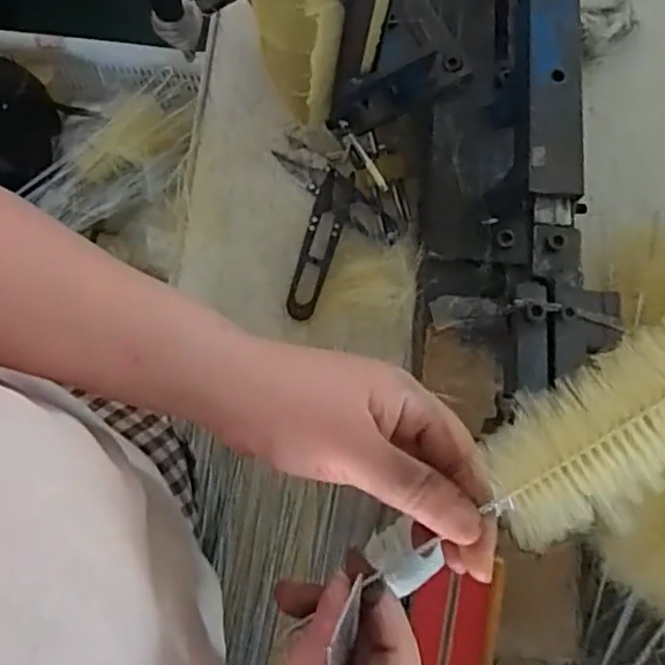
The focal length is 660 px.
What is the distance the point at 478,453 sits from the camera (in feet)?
0.883

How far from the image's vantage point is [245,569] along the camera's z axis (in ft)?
1.484

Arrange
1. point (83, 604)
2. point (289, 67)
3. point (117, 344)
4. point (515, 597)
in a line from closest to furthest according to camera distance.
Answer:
point (83, 604) → point (117, 344) → point (289, 67) → point (515, 597)

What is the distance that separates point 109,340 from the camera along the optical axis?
0.965 feet

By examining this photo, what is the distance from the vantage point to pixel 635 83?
0.519 meters

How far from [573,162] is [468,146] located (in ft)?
0.396

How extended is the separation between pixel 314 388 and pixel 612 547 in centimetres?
22.9

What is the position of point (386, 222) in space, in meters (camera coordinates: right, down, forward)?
(0.040, -0.085, 0.492)

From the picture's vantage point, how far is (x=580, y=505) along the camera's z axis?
253mm

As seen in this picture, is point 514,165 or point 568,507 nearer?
point 568,507

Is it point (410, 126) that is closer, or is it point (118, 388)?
point (118, 388)

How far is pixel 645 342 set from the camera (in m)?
0.234

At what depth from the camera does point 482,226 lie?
445 millimetres

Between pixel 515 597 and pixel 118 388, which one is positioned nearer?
pixel 118 388

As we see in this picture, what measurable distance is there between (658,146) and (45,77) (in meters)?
0.741

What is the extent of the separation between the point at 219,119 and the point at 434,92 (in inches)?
6.81

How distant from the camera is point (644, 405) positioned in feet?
0.780

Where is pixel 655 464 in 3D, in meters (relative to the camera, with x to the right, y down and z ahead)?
(0.112, 0.044, 0.240)

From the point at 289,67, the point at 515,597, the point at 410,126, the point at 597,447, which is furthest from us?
the point at 410,126

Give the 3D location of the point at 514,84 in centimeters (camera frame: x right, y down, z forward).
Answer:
(12.7, -17.4, 44.6)

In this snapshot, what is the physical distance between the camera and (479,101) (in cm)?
45.3

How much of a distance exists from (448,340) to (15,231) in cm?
26.5

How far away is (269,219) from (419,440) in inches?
10.54
